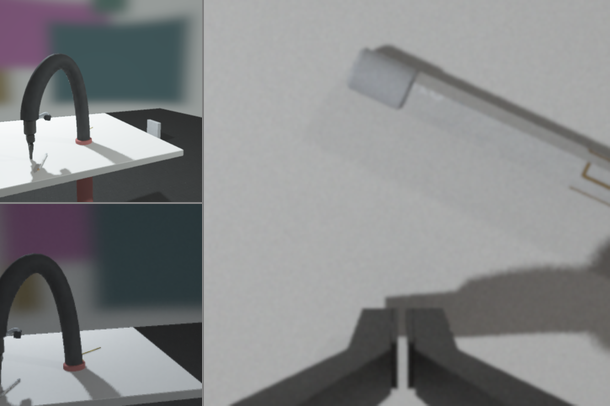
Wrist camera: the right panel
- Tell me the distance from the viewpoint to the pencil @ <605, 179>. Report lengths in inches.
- 6.0 in.
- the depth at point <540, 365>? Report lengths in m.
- 0.176 m.
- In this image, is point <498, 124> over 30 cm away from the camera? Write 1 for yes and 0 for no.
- 0
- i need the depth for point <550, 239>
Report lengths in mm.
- 167 mm.
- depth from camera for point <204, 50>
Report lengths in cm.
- 15.6 cm.
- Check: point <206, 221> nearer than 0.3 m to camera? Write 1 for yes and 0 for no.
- 1
